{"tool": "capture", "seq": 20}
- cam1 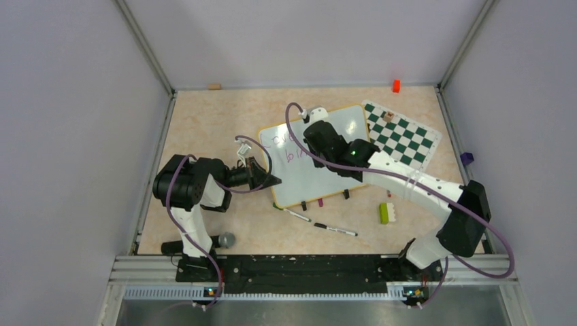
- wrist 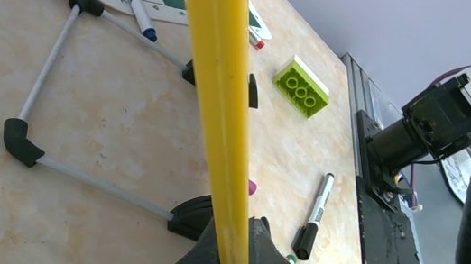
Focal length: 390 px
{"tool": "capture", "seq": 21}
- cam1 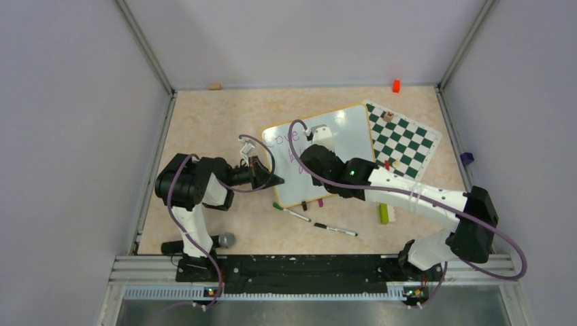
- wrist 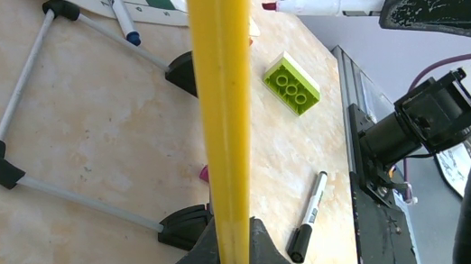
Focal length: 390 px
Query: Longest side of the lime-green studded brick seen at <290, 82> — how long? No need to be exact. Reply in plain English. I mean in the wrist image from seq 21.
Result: A ruler laid along the lime-green studded brick seen at <290, 82> would read about 7 cm.
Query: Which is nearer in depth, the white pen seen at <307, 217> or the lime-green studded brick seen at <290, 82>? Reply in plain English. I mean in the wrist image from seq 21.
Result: Between the white pen seen at <307, 217> and the lime-green studded brick seen at <290, 82>, the one closer to the camera is the white pen.
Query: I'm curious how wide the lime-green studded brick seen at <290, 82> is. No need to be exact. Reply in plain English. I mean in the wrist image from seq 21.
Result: In reality, the lime-green studded brick seen at <290, 82> is 4 cm wide.
